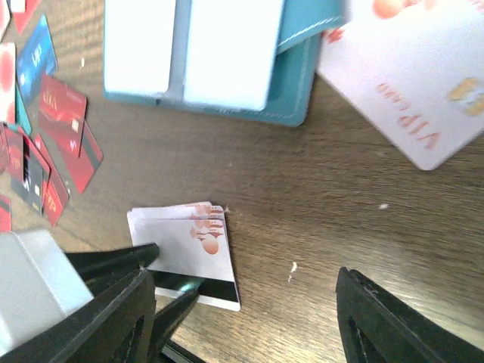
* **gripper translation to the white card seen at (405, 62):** Right: 5.9 cm, up: 6.6 cm, forward: 4.7 cm.
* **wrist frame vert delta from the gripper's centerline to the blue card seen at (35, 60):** Up: 5.7 cm.
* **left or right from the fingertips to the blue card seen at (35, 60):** Left.
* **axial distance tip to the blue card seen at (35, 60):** 23.8 cm.
